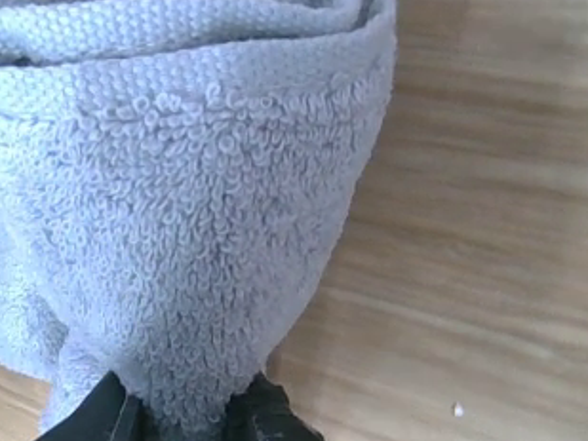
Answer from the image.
Checking: how far is pixel <250, 18> from my camera right now? Report lengths in inches. Just the number.
4.3
What distance is pixel <294, 373> from the camera at? Report lengths in inches. Just the number.
6.8
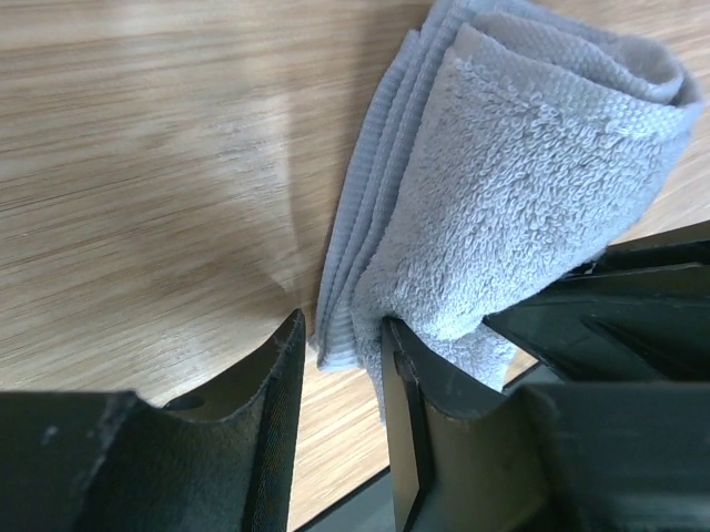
Checking: how far is pixel <351, 435> from my camera right now? Report lengths in inches. Just the number.
8.5
What distance is pixel <396, 122> from the camera at? Report lengths in inches. Just the number.
5.0
